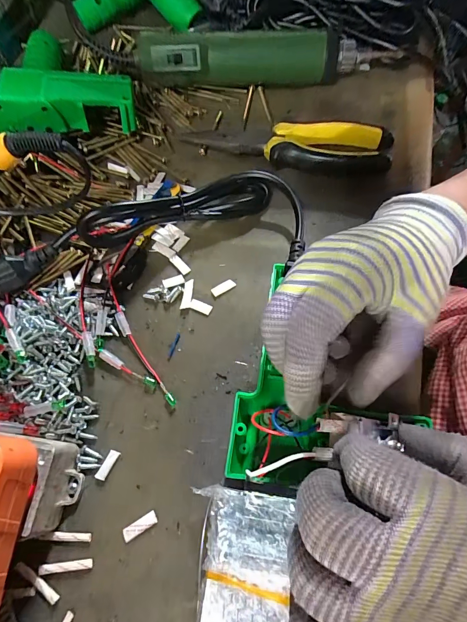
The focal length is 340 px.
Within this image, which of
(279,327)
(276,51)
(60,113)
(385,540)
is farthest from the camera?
(276,51)

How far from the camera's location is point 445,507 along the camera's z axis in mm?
114

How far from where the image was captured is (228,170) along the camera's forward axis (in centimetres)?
32.4

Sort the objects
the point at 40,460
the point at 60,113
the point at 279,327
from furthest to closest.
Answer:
the point at 60,113
the point at 40,460
the point at 279,327

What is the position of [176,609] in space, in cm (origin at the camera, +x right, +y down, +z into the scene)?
(-3.3, 17.4, 18.4)

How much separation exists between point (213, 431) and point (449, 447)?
5.44 inches

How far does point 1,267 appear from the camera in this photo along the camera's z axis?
0.258 metres

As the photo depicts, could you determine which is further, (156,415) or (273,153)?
(273,153)

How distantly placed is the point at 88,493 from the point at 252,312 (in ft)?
0.548

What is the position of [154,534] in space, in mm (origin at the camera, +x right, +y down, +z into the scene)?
(-49, 140, 201)

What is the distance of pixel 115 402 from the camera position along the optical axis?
9.42 inches

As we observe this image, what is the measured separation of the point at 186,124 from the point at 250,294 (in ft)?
0.629

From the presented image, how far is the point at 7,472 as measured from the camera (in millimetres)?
167

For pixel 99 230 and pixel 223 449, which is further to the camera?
pixel 99 230

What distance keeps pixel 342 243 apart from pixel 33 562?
26.2 centimetres

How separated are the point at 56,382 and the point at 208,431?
11.7 centimetres

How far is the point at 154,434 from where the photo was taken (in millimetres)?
228

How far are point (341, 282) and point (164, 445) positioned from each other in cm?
15.7

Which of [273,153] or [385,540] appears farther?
[273,153]

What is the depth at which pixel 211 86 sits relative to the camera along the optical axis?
35.5 centimetres

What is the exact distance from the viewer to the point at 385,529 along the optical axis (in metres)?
0.113

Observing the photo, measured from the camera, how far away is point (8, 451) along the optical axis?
0.558 feet

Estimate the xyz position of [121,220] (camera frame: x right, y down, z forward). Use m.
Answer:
(-0.086, -0.068, 0.267)
